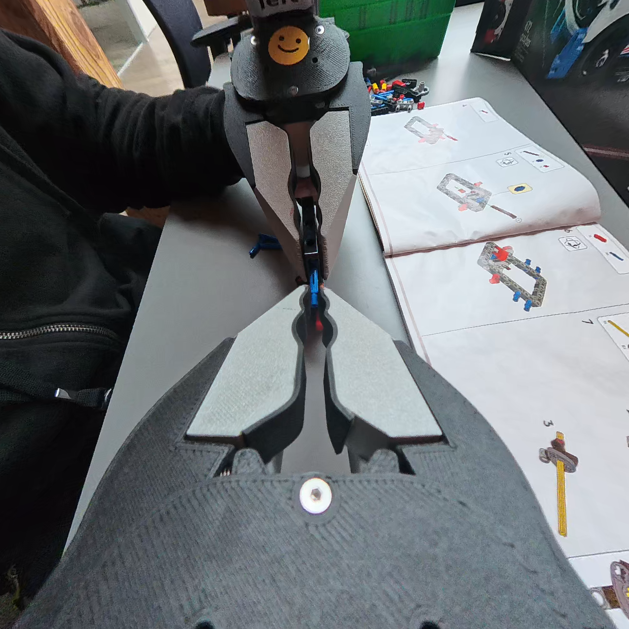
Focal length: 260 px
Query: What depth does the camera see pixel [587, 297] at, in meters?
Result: It's 0.203 meters away.
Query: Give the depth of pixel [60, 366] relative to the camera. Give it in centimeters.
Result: Around 22.1 centimeters.
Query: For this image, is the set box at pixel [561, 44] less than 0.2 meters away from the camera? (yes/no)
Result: no
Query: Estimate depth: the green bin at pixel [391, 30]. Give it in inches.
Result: Looks like 16.3 inches.
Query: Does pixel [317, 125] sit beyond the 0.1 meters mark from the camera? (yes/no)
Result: yes
